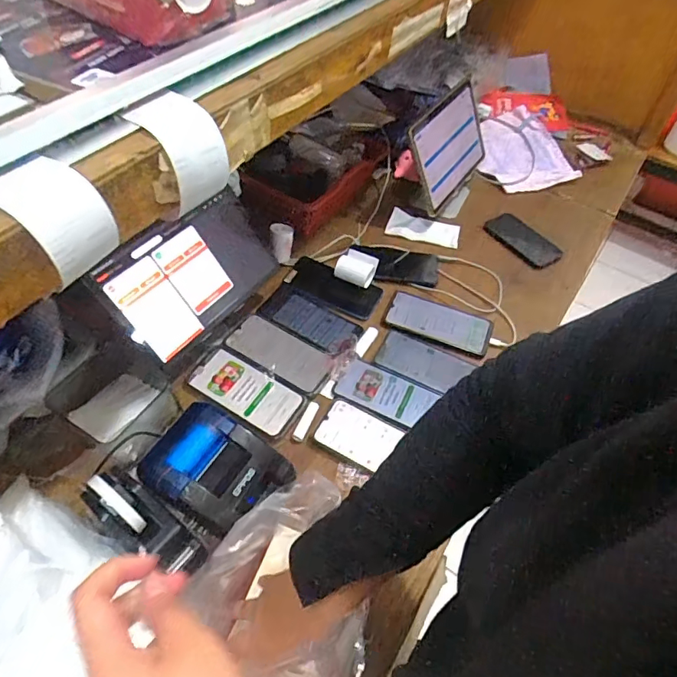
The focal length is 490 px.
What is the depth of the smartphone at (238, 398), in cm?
71.1
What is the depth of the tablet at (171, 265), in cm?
70.1
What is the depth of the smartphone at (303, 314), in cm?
79.7
